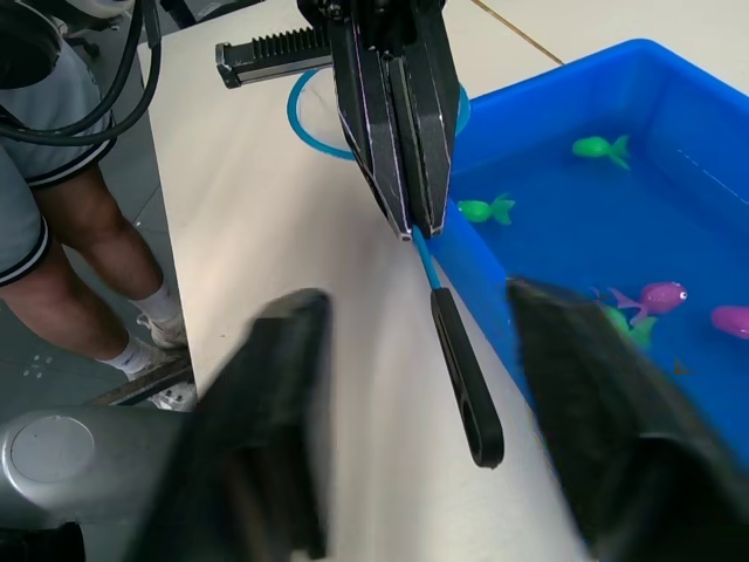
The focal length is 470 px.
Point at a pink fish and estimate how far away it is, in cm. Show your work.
Pixel: (659, 297)
Edge pixels: (619, 307), (685, 300)
Size in pixels = √((685 − 619)² + (307 − 300)²) = 66 px
Physical size ≈ 3.4 cm
Distance = focal length × physical size / size in pixels = 470 × 3.4 / 66 = 24.2 cm
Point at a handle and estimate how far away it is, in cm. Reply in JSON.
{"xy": [482, 424], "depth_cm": 8.8}
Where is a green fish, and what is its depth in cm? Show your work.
Pixel: (593, 146)
Edge pixels: (574, 152), (629, 152)
Size in pixels = 629 − 574 = 55 px
Physical size ≈ 3.9 cm
Distance = focal length × physical size / size in pixels = 470 × 3.9 / 55 = 33.3 cm
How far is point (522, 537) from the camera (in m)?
0.214
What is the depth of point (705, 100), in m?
0.288
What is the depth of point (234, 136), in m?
0.438
